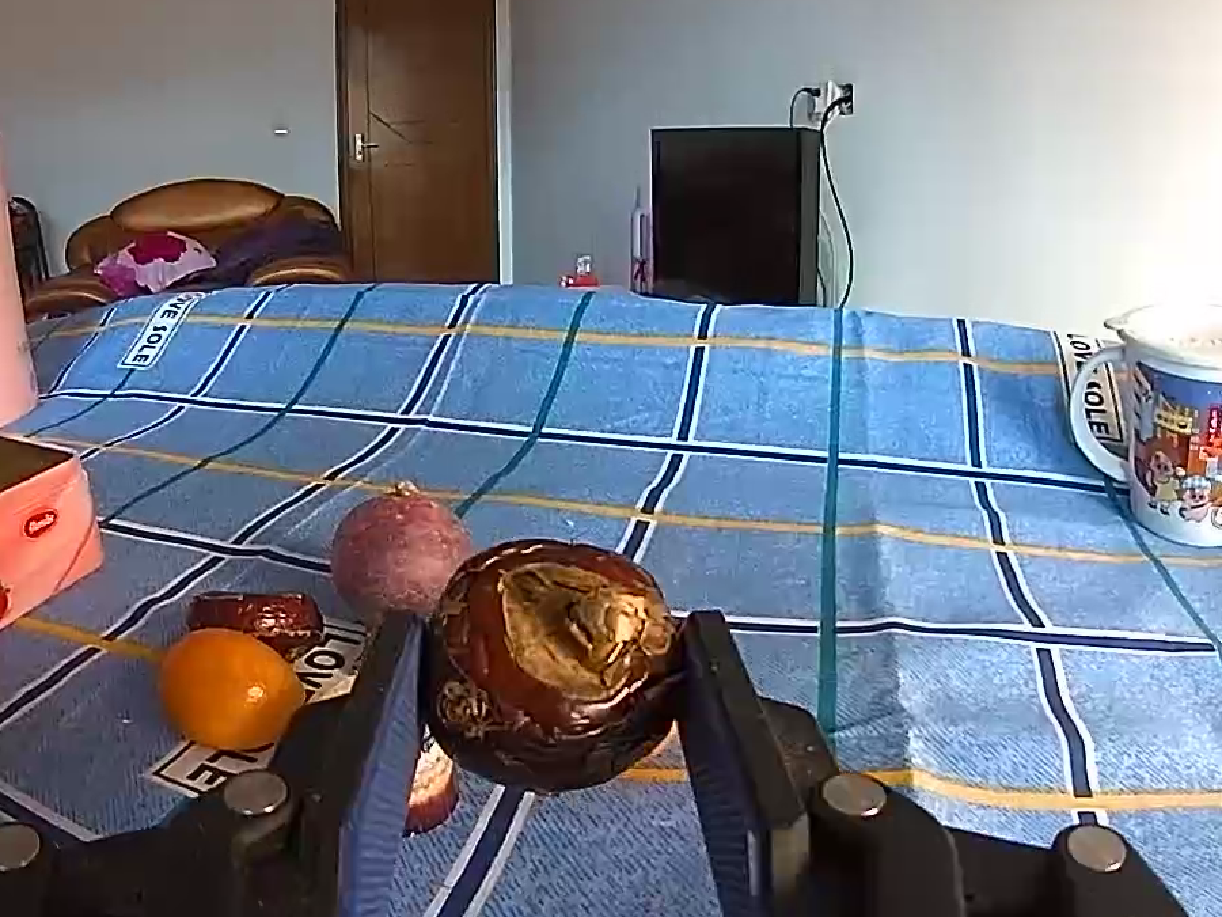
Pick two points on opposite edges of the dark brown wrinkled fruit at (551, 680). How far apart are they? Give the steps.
Actual span ≈ 3.6 cm
Opposite edges: (534, 790), (574, 543)
Span in the image = √((574 − 534)² + (790 − 543)²) = 250 px
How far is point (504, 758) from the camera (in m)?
0.105
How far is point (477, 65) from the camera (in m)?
4.340
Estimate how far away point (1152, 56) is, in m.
0.891
